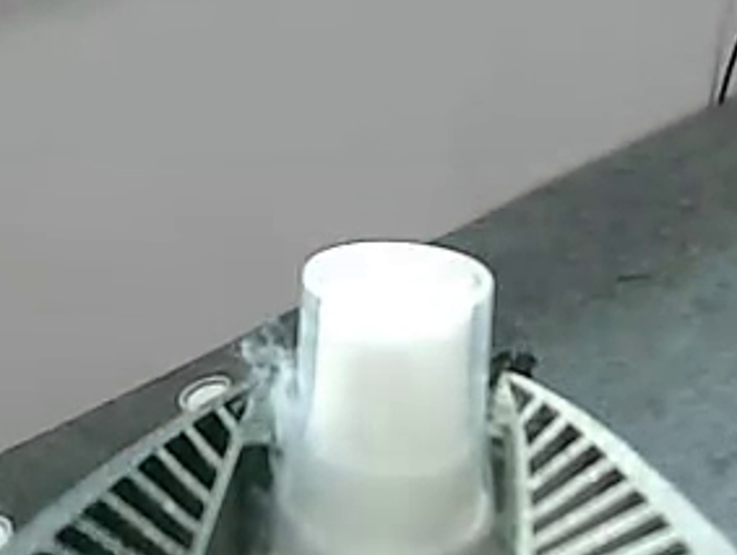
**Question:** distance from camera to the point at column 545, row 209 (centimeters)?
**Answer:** approximately 69.0 centimeters

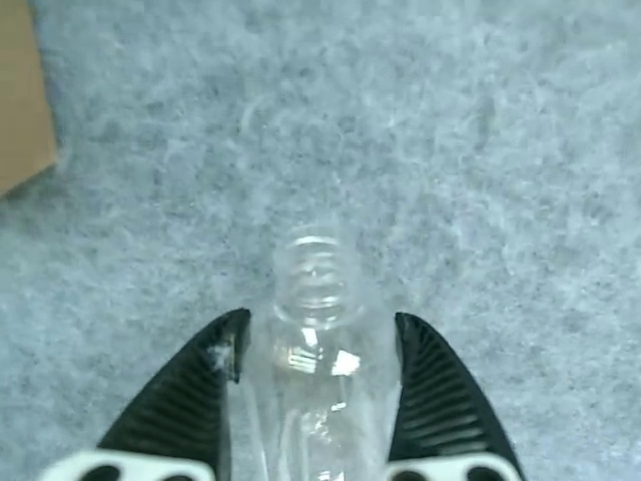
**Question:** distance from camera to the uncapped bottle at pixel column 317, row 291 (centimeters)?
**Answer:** approximately 12.8 centimeters

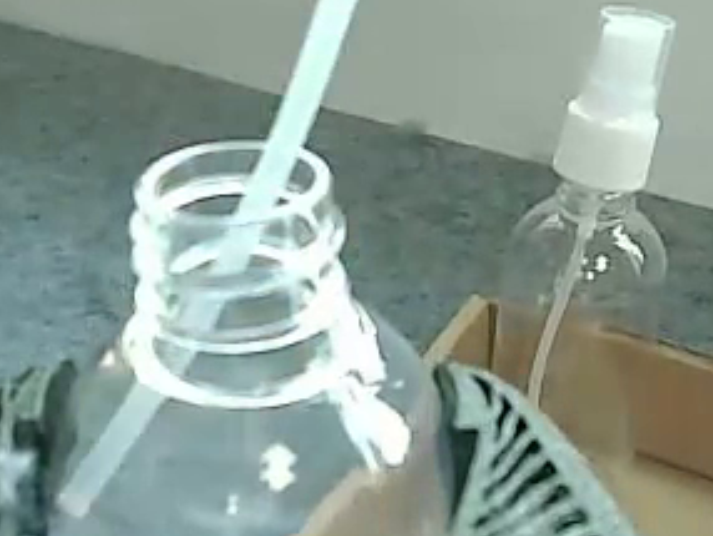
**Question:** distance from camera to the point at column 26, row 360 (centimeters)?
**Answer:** approximately 38.5 centimeters

